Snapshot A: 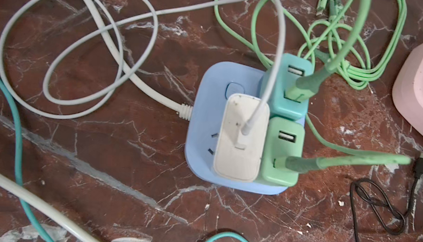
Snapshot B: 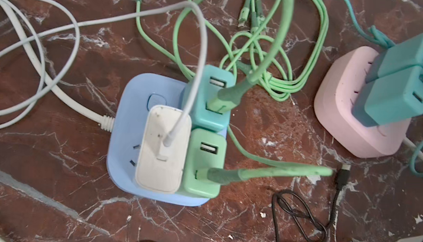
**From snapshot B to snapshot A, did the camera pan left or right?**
Left.

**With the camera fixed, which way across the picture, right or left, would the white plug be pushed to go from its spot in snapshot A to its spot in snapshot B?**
Left.

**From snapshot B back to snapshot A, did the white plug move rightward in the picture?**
Yes.

